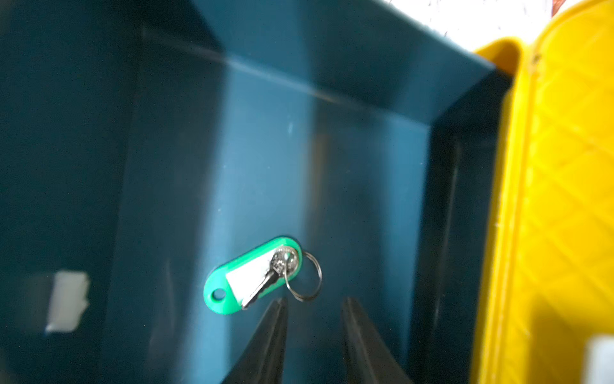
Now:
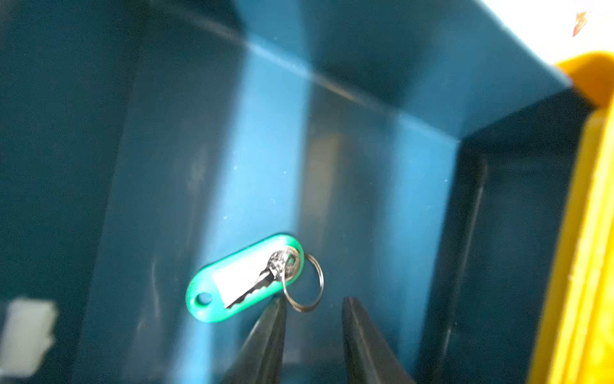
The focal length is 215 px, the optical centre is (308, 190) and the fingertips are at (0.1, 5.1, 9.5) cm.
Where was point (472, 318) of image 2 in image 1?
[457, 297]
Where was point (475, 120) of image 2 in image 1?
[437, 108]
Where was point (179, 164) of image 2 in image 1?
[180, 175]
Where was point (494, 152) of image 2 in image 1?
[463, 134]
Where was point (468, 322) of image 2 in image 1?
[453, 301]
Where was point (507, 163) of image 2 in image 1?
[474, 143]
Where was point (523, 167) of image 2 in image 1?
[486, 144]
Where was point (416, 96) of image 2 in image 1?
[388, 94]
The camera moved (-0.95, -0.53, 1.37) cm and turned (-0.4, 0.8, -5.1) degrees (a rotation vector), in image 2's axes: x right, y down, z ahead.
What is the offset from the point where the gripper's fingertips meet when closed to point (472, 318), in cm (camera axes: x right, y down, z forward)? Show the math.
Match in image 1: (457, 297)
Lens distortion: small
With the camera's turn undone = (457, 297) rotated by (0.4, -0.8, 5.1) degrees = (442, 307)
Parallax in x = 442 − 472 = -30 px
Pixels from centre = 442 − 308 = 134 px
Depth = (focal length × move right − pixels from centre × move ahead) ÷ parallax = (215 × (-0.95) − 134 × 1.37) ÷ (-30) = (-204.25 − 183.58) ÷ (-30) = -387.83 ÷ (-30) = 12.9 cm
Right of the camera ≈ 9.9 cm
Down from the camera ≈ 7.2 cm
From the fingertips = (right, down, depth) − fingertips = (9.9, 7.2, 12.9) − (0.1, 5.1, 9.5) = (9.8, 2.1, 3.4) cm
Would the fingertips close on that exact spot? no
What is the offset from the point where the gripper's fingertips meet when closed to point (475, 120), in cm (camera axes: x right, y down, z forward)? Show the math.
Match in image 1: (437, 108)
Lens distortion: small
With the camera's turn undone = (437, 108) rotated by (0.4, -0.8, 5.1) degrees = (440, 119)
Parallax in x = 440 − 475 = -35 px
Pixels from centre = 440 − 308 = 132 px
Depth = (focal length × move right − pixels from centre × move ahead) ÷ parallax = (215 × (-0.95) − 132 × 1.37) ÷ (-35) = (-204.25 − 180.84) ÷ (-35) = -385.09 ÷ (-35) = 11.0 cm
Right of the camera ≈ 8.5 cm
Down from the camera ≈ -3.3 cm
From the fingertips = (right, down, depth) − fingertips = (8.5, -3.3, 11.0) − (0.1, 5.1, 9.5) = (8.4, -8.4, 1.5) cm
Would the fingertips close on that exact spot? no
